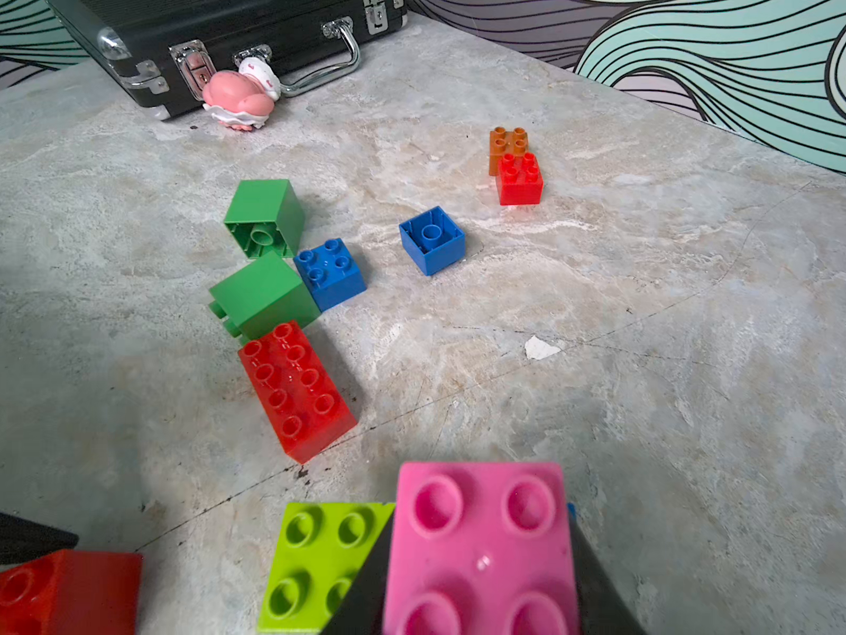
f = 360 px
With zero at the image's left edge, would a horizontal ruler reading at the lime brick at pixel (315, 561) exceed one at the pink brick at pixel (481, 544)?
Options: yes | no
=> no
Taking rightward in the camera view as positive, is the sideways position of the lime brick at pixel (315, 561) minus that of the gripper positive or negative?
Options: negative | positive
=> negative
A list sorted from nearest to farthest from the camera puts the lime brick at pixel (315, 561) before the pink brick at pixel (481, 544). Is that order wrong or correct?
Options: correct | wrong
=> wrong
